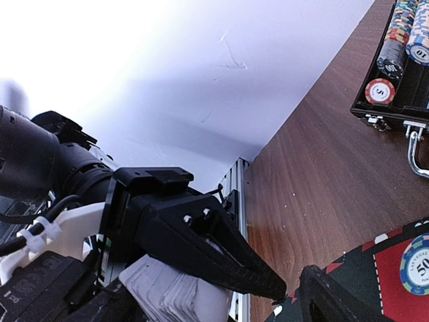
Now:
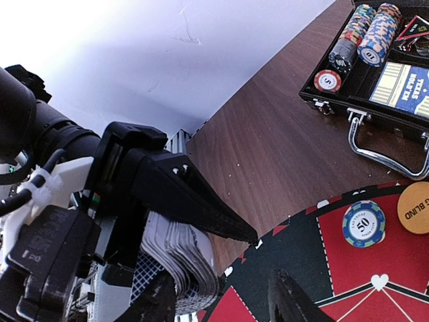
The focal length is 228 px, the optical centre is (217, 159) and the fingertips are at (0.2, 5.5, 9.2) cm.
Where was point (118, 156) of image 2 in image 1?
[127, 203]
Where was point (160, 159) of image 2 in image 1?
[167, 206]
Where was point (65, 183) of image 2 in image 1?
[64, 231]
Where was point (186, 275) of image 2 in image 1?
out of view
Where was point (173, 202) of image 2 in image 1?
[179, 254]
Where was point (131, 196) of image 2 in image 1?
[137, 244]
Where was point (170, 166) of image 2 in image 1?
[179, 214]
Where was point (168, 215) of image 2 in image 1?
[175, 266]
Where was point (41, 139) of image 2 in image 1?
[67, 182]
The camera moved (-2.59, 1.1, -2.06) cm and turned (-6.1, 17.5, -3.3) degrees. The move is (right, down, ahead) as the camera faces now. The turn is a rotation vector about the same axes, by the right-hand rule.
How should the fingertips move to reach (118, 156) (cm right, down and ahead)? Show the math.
Same point in image 1: (127, 203)
Lens distortion: small
With the camera's turn undone = (127, 203) rotated by (6.1, -17.5, 3.3) degrees = (32, 176)
Parallax in x = 32 - 118 = -86 px
Pixels from centre = 32 - 217 = -185 px
Depth = (focal length * move right - pixels from centre * move ahead) / parallax = (228 * (-2.59) - (-185) * (-2.06)) / (-86) = (-590.52 - 381.1) / (-86) = -971.62 / (-86) = 11.3 cm
Right of the camera: about -5.2 cm
Down from the camera: about -0.1 cm
From the fingertips = (right, down, depth) - fingertips = (-5.2, -0.1, 11.3) - (0.2, 5.5, 9.2) = (-5.4, -5.6, 2.1) cm
Between the fingers? no
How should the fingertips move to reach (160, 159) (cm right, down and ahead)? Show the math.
Same point in image 1: (167, 206)
Lens distortion: small
With the camera's turn undone = (167, 206) rotated by (6.1, -17.5, 3.3) degrees = (85, 180)
Parallax in x = 85 - 160 = -75 px
Pixels from centre = 85 - 217 = -132 px
Depth = (focal length * move right - pixels from centre * move ahead) / parallax = (228 * (-2.59) - (-132) * (-2.06)) / (-75) = (-590.52 - 271.92) / (-75) = -862.44 / (-75) = 11.5 cm
Right of the camera = (x - centre x) * depth / focal length = (160 - 217) * 11.5 / 228 = -2.9 cm
Down from the camera = (y - centre y) * depth / focal length = (159 - 159) * 11.5 / 228 = 0.0 cm
From the fingertips = (right, down, depth) - fingertips = (-2.9, 0.0, 11.5) - (0.2, 5.5, 9.2) = (-3.1, -5.5, 2.3) cm
Between the fingers? no
